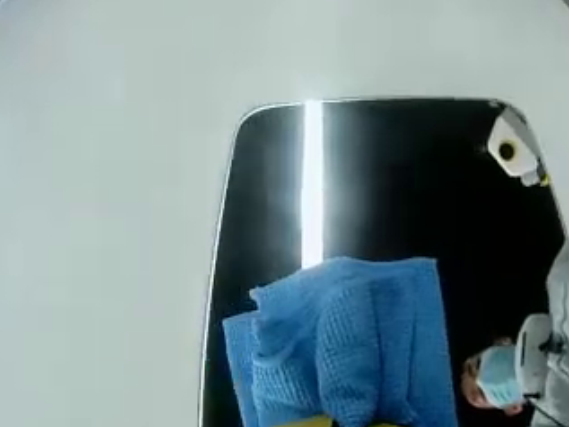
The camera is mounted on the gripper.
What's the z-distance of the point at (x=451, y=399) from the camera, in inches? 4 inches
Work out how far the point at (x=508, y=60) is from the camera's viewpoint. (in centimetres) 21 centimetres
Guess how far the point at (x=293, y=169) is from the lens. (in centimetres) 19 centimetres
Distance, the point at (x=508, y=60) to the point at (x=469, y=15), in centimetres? 6 centimetres
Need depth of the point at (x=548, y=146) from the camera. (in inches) 7 inches
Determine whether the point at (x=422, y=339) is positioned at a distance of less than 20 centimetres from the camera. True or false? true
